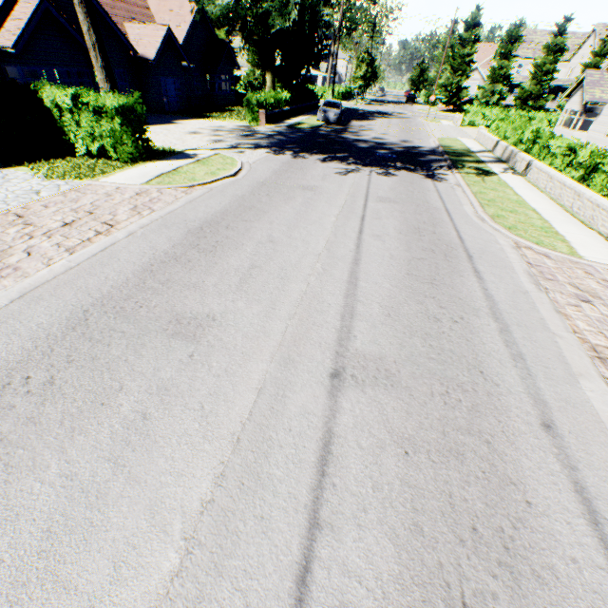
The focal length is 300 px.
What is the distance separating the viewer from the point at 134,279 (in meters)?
5.64

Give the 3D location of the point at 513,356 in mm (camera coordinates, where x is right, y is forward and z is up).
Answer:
(3273, 4750, -824)

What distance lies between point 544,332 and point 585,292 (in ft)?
7.43

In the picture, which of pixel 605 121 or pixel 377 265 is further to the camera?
pixel 605 121

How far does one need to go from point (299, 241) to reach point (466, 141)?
916 inches

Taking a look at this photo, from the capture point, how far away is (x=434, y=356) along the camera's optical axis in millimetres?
4629

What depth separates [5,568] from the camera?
2393mm

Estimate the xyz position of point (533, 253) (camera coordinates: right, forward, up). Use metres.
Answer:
(5.98, 7.93, 1.33)

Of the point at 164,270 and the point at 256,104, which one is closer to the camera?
the point at 164,270

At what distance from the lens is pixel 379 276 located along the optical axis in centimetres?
639

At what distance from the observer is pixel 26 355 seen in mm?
4059

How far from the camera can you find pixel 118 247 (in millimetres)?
6531

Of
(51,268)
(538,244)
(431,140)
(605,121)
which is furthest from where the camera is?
(605,121)

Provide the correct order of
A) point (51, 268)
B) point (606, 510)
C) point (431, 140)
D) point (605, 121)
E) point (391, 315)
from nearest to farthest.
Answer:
1. point (606, 510)
2. point (391, 315)
3. point (51, 268)
4. point (431, 140)
5. point (605, 121)

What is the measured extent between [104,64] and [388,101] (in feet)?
224

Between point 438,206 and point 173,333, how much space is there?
9660mm

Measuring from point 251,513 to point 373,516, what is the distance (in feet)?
3.78

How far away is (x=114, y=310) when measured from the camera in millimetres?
4930

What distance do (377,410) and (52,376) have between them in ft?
13.5

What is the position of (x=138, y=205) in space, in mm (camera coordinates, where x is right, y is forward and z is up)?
(-4588, 8414, 2721)

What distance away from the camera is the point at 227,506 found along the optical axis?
285 cm

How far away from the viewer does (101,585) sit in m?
2.36

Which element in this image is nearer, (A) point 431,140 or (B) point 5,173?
(B) point 5,173
